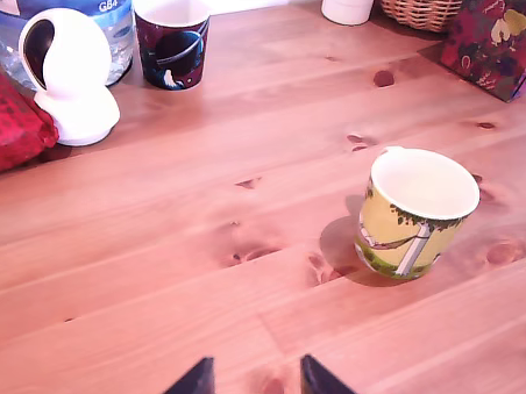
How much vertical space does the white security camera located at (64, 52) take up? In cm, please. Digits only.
11.5
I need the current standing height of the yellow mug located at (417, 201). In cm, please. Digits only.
8.1
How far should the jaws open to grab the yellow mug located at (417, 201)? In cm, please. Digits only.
7.2
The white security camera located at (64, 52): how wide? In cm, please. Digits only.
7.2
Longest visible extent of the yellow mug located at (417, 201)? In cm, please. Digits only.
10.8
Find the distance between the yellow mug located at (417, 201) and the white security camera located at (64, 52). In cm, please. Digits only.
33.3
